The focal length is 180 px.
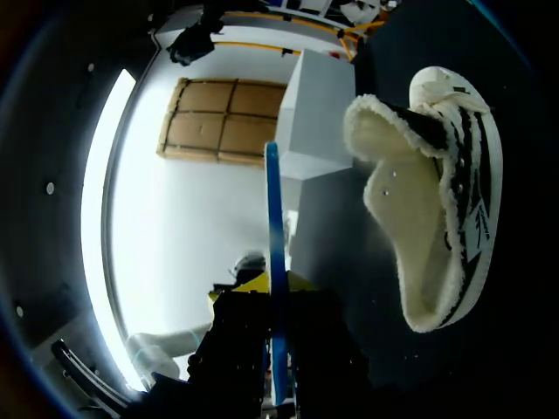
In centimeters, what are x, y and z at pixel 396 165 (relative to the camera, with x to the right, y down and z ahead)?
(9.8, -3.5, 13.0)

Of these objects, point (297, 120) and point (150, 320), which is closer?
point (297, 120)

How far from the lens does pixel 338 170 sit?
425 millimetres

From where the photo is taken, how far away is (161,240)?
4.635 feet

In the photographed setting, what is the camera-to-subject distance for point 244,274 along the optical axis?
273 millimetres

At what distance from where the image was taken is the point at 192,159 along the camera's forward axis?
4.689 feet

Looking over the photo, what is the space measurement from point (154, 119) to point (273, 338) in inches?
79.30

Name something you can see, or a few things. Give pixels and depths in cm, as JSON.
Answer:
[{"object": "shoe", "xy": [437, 201], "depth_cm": 12.9}]

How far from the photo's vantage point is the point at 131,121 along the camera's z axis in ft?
4.312

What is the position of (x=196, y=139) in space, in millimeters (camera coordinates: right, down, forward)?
(-689, -567, 1365)

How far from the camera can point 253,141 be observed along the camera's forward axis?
4.605 feet

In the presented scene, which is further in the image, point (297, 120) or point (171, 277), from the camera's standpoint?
point (171, 277)

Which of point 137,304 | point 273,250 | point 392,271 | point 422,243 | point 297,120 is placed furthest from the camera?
point 137,304

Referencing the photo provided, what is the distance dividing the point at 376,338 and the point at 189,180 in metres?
1.616

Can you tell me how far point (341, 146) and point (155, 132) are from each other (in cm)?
176.4

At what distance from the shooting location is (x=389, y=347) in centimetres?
15.7

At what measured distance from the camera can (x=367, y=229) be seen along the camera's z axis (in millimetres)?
284

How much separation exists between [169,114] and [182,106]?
0.140m
